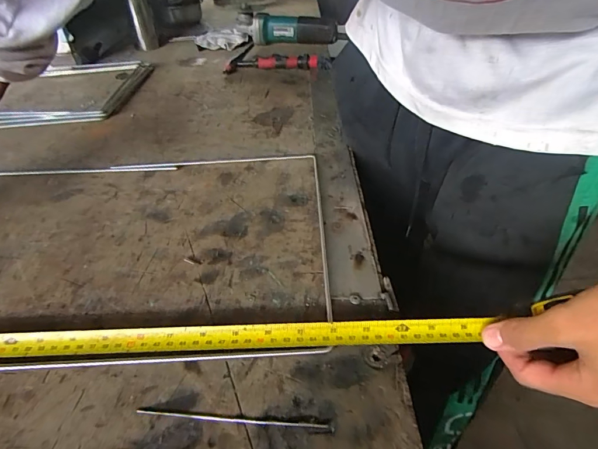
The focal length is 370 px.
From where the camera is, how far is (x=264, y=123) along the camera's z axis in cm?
60.7

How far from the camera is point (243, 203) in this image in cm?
43.3

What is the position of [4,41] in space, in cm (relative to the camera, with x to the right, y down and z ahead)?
(-21.7, -13.5, 27.0)

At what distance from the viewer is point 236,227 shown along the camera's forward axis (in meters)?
0.398

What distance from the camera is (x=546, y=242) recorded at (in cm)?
37.8

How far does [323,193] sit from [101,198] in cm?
27.3

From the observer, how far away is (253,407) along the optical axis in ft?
0.821

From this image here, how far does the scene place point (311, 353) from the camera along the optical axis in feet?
0.905

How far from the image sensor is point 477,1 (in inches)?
9.15

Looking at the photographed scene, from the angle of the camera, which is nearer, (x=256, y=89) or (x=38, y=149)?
(x=38, y=149)

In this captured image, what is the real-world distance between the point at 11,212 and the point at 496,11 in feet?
1.710

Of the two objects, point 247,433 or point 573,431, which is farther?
point 573,431

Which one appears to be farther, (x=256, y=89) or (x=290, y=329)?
(x=256, y=89)

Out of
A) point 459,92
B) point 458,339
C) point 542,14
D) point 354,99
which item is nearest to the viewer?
point 542,14

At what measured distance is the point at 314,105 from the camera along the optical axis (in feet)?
2.182

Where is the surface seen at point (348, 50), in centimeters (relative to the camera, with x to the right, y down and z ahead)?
(6.7, -23.3, 49.1)

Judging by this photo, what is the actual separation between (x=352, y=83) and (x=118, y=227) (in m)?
0.344

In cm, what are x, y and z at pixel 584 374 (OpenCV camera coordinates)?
(17.7, 9.3, 22.7)

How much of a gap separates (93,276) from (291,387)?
22.0 centimetres

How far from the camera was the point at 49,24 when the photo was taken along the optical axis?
0.285m

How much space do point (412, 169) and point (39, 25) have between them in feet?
1.305

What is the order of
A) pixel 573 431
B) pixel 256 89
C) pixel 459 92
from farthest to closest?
pixel 573 431
pixel 256 89
pixel 459 92

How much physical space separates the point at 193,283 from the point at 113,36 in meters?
1.013
